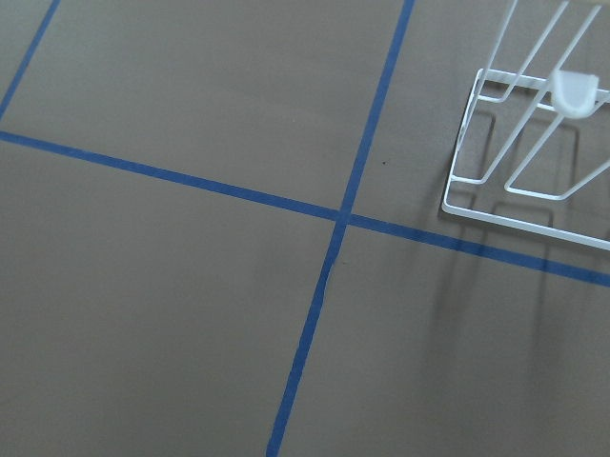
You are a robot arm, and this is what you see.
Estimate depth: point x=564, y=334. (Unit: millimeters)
Roughly 324 mm.

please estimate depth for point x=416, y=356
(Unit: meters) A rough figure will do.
Roughly 0.34 m.

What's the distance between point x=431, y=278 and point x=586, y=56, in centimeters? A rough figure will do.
Roughly 24 cm.

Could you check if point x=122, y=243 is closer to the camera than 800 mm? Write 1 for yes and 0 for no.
1

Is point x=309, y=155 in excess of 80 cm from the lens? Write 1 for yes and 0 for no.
0

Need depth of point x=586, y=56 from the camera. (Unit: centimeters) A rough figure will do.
Roughly 38 cm.

